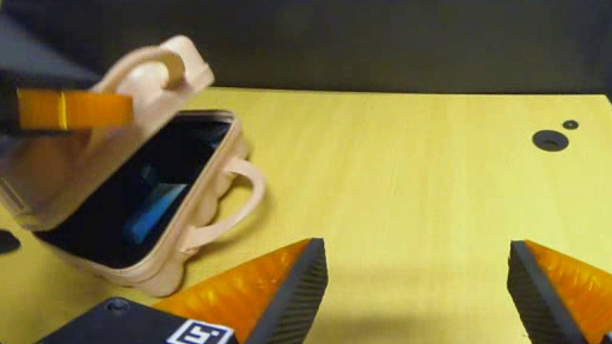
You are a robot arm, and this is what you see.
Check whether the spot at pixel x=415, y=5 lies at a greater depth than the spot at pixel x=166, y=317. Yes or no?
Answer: yes
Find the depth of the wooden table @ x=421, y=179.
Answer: ~490 mm
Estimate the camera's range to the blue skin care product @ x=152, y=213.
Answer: ~515 mm
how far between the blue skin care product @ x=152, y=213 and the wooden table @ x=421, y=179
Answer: ~377 mm
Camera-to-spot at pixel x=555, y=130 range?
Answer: ~493 mm
